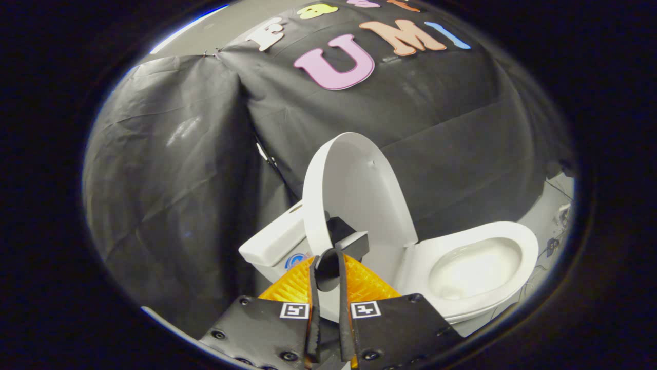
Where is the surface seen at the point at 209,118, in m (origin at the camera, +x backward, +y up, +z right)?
(-0.456, 0.324, -0.475)

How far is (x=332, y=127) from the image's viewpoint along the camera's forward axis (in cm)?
62.4

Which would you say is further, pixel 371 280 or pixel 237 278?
pixel 237 278

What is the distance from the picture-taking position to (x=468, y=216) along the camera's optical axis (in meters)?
0.579

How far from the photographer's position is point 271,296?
7.6cm

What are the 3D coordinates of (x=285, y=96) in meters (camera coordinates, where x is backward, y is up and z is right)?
(-0.616, 0.488, -0.213)

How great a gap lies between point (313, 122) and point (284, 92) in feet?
0.770

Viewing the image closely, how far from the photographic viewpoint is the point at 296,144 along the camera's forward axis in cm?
68.1

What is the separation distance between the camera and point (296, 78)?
57.0cm

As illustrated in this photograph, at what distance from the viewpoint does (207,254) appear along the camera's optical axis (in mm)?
371

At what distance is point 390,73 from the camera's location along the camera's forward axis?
18.46 inches

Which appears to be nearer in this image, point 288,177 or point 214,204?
point 214,204

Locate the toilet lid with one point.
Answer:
[359, 190]

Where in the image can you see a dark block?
(351, 241)

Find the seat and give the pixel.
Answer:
(513, 234)

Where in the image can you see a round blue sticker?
[296, 260]

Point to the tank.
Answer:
(272,241)

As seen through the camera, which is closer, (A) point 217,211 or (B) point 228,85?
(A) point 217,211

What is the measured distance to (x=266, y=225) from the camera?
0.608m

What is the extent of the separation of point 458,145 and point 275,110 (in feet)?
2.608

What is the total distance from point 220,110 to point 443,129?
2.914ft

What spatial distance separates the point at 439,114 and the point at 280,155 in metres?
0.705

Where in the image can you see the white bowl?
[475,270]
